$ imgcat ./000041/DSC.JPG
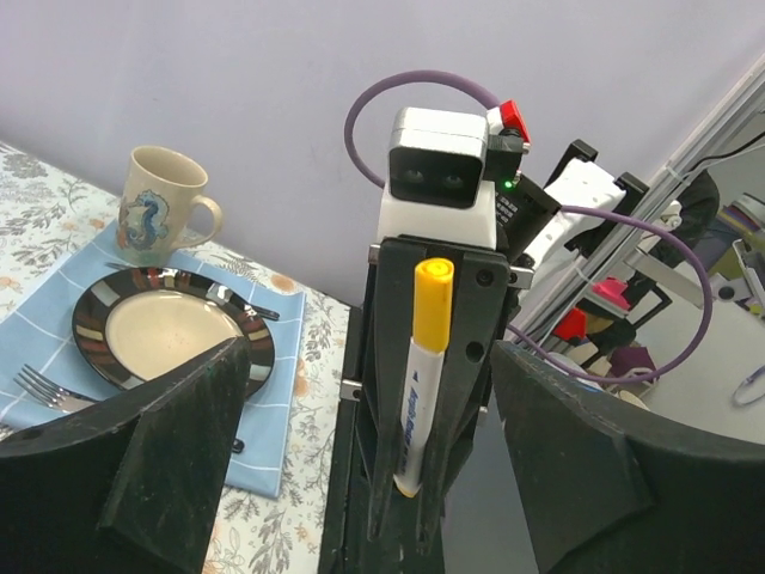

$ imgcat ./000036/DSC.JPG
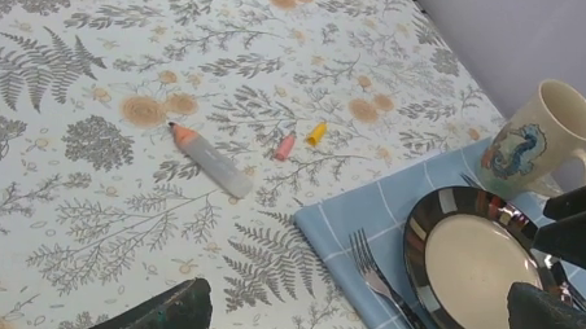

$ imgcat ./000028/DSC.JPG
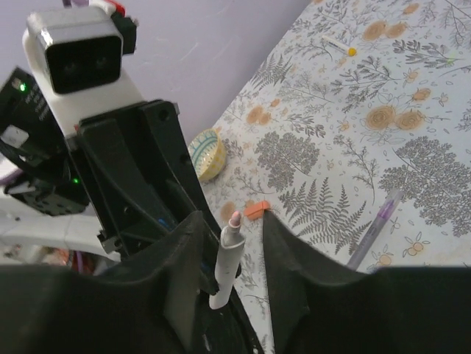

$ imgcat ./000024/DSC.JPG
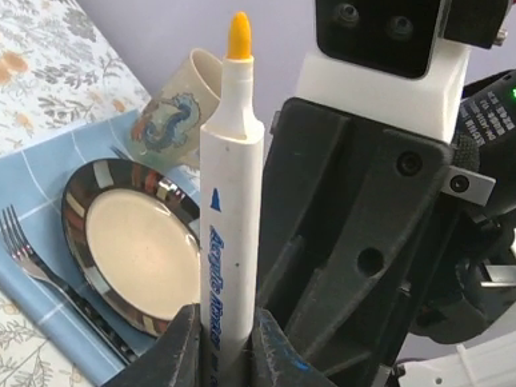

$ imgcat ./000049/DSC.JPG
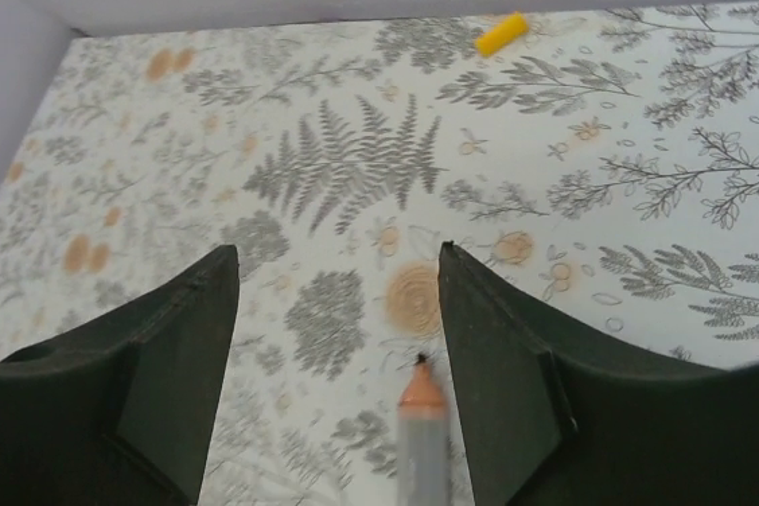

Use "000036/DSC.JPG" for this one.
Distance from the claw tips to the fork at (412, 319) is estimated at 35.8 cm.
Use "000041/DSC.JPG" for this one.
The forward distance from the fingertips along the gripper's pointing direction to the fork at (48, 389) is 12.0 cm.
